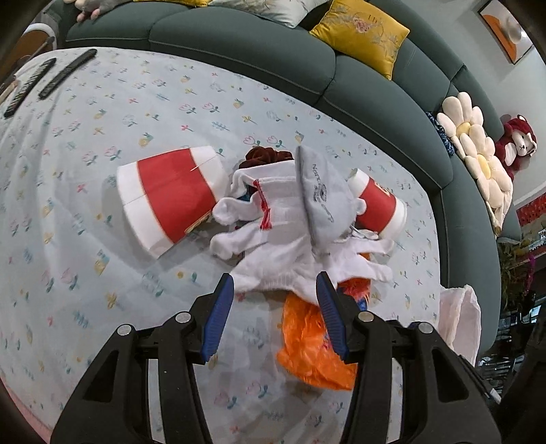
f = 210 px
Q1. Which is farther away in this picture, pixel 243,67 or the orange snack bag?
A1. pixel 243,67

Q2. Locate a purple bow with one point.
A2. This image doesn't seem to have a purple bow in it.

